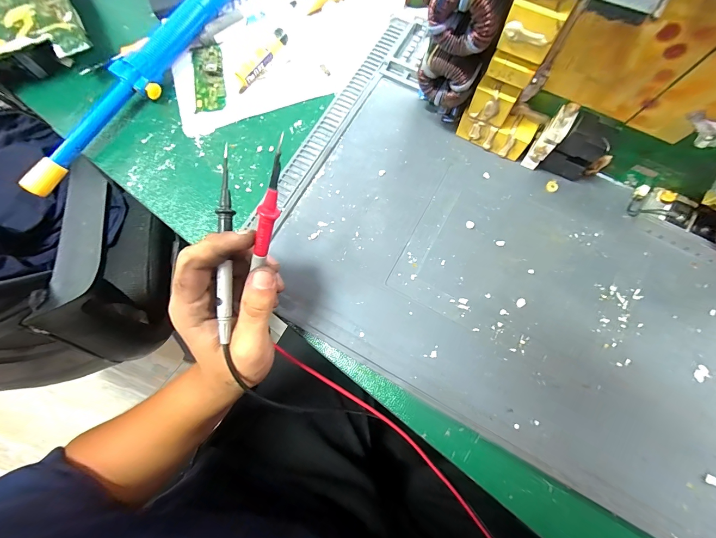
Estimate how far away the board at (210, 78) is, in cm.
32.4
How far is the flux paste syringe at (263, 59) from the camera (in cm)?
32.1
